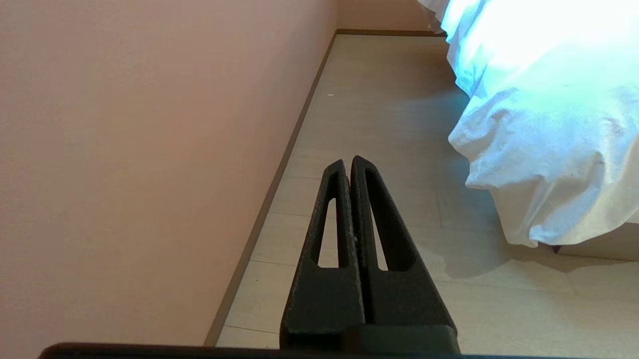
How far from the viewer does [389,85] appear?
186.1cm

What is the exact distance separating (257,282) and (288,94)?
71.7 cm

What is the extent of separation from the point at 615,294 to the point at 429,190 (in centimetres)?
54.6

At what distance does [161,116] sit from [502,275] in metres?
0.878

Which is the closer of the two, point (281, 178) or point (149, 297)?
point (149, 297)

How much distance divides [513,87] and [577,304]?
0.559m

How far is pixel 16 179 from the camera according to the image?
0.293m

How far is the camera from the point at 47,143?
1.049ft

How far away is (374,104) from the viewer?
168.0 cm

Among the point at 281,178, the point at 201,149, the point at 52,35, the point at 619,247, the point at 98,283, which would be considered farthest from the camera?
the point at 281,178

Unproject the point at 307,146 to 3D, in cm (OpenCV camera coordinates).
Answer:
(-8.0, -15.5, 136.8)

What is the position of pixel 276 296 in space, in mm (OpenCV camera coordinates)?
(-130, 292, 841)

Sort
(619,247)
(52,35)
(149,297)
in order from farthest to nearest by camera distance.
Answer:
(619,247), (149,297), (52,35)

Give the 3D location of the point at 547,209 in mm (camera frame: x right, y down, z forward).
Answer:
(431, 51, 643)

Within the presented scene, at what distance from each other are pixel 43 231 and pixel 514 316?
0.905 meters

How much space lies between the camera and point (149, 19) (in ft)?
1.481

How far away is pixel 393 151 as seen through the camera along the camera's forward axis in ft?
4.386

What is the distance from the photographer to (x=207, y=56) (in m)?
0.620

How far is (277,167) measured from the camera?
116.8cm

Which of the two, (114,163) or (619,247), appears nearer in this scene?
(114,163)

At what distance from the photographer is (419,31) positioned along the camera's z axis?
2.610 metres

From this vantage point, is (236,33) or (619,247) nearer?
(236,33)

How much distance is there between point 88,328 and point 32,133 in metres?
0.241
